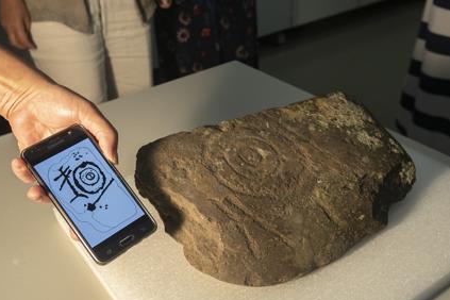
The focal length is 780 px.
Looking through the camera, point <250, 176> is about 874 millimeters away.
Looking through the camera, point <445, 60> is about 1260 millimeters away.
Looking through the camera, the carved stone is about 864 millimeters away.
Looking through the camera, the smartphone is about 854 millimeters away.
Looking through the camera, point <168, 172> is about 879 millimeters away.
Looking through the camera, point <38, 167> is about 855 millimeters away.
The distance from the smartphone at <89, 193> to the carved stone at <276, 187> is 204 millimeters.
